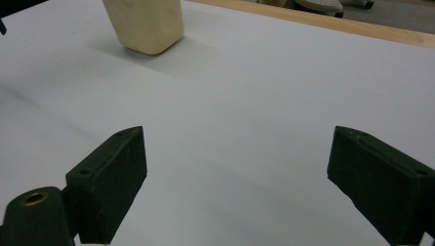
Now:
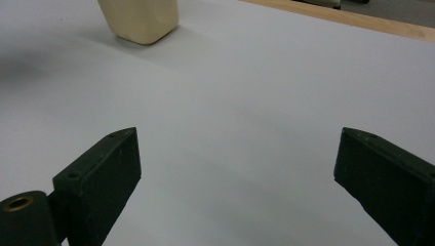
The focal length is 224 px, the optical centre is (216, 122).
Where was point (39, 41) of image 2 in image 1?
[53, 53]
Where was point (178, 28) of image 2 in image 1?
[183, 38]
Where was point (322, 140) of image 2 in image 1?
[322, 143]
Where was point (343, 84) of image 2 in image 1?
[342, 89]
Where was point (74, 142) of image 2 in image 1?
[86, 147]
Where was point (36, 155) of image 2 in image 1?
[51, 159]
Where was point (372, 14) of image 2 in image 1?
[375, 21]
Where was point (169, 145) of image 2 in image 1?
[176, 149]
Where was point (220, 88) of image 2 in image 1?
[223, 95]
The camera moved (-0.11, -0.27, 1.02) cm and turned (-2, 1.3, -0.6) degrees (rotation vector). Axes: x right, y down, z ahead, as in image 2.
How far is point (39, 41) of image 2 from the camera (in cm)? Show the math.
In image 1: (53, 53)
Lens distortion: small
With the camera's turn undone = (53, 53) rotated by (2, -1.3, 0.6) degrees = (44, 41)
Shift in x = 44 − 39 = 5 px, too small to triangulate
Estimated depth ≈ 32.3 cm
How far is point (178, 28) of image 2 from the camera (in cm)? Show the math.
In image 1: (183, 38)
Lens distortion: small
With the camera's turn undone = (183, 38) rotated by (2, -1.3, 0.6) degrees = (178, 28)
Shift in x = 178 − 178 = 0 px, too small to triangulate
Estimated depth ≈ 33.4 cm
